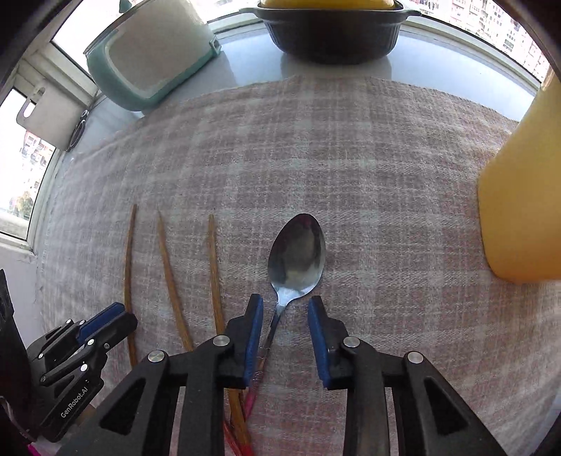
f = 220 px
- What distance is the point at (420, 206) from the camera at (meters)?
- 0.123 m.
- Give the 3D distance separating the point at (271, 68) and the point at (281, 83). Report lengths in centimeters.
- 4.1 cm.
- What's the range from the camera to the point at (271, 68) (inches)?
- 7.2 in.
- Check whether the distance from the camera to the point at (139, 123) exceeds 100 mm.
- Yes.
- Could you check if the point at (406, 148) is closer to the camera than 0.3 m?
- Yes.
